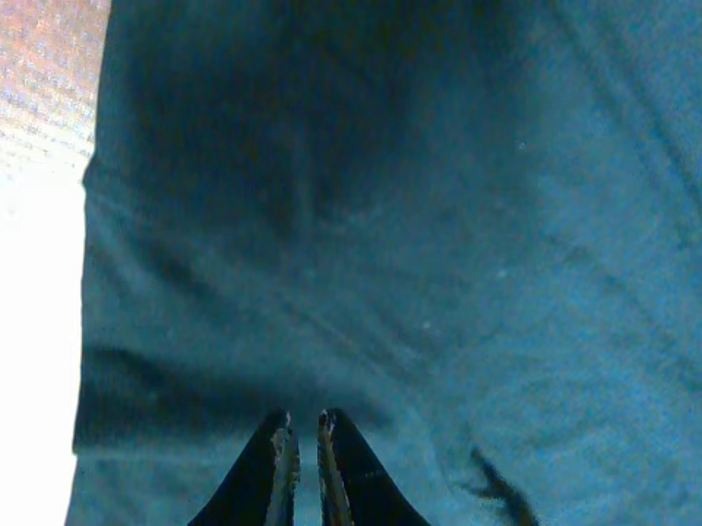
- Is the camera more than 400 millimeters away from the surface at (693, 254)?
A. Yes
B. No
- B
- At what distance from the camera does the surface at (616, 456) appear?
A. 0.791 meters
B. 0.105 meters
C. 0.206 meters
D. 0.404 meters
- C
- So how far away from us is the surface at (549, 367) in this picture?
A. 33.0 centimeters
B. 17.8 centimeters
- B
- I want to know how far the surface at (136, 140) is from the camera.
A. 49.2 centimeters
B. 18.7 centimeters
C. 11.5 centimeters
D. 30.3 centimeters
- C
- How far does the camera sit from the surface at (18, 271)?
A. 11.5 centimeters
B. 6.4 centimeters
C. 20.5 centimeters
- A
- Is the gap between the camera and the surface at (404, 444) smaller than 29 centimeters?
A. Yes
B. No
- A
